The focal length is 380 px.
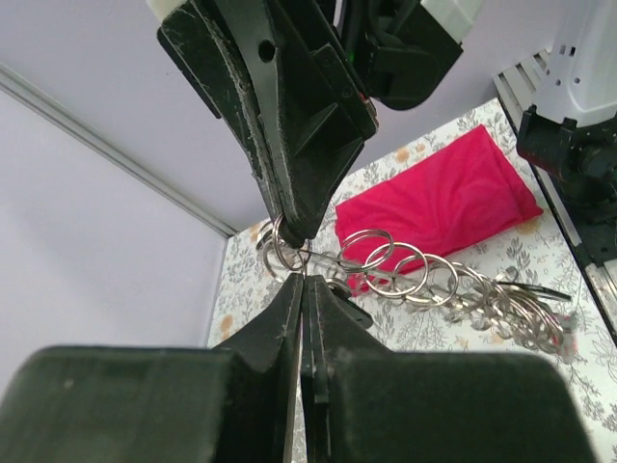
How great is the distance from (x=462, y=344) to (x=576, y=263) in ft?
0.548

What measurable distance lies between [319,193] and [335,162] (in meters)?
0.030

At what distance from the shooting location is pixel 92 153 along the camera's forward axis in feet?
2.654

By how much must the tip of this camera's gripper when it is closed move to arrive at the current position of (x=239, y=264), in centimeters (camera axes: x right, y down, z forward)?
(-17.0, 5.0, 76.8)

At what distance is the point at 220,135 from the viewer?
81.6 cm

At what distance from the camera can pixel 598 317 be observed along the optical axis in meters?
0.404

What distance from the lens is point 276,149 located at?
0.144 m

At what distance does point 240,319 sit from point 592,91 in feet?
2.301

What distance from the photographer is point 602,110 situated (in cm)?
35.4

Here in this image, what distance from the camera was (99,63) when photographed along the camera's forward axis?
0.697m

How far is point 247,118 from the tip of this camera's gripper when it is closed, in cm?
7.1

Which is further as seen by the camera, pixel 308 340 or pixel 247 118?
pixel 247 118

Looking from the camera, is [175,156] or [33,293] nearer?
[33,293]

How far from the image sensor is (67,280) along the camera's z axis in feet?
2.222

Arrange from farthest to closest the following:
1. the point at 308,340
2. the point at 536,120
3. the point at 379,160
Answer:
the point at 379,160 > the point at 536,120 > the point at 308,340

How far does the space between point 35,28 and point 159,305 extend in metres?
0.561

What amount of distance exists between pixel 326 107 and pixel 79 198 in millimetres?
742

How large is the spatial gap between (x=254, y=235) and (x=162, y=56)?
439 mm

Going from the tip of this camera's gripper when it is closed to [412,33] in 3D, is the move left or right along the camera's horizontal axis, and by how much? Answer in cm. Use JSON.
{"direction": "right", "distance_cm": 7.3}

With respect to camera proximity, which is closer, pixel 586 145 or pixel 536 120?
pixel 586 145

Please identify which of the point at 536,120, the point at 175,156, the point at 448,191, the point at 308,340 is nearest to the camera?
the point at 308,340

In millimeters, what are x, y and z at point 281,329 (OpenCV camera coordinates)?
(-7, 22, 89)

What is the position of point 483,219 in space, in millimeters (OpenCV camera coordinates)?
(248, -25, 536)

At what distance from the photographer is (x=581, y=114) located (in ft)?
1.168

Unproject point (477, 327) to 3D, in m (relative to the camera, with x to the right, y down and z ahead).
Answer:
(0.208, 0.113, 0.464)

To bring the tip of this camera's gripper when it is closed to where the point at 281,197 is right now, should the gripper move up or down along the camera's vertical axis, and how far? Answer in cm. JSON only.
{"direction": "up", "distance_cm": 3.3}

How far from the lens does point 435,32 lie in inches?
10.13
